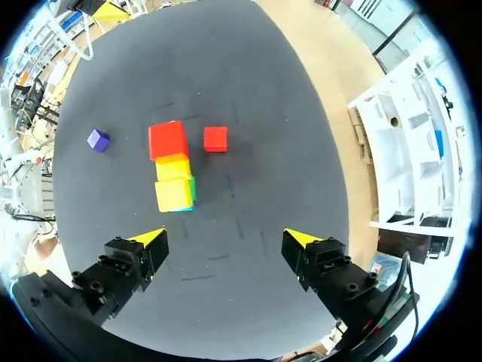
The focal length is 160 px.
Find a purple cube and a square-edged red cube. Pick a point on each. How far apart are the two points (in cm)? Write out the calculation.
Purple cube: at (98, 139), depth ≈ 20.5 cm
Square-edged red cube: at (215, 135), depth ≈ 21.7 cm
Gap across the image ≈ 21.4 cm
Depth gap = 21.7 - 20.5 = 1.2 cm
Straight-line distance = sqrt(gap across the image^2 + depth gap^2) = sqrt(21.4^2 + 1.2^2) = 21.4 cm
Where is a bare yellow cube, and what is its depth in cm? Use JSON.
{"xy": [173, 192], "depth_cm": 14.7}
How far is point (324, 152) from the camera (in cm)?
25.4
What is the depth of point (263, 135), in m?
0.251
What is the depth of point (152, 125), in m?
0.243
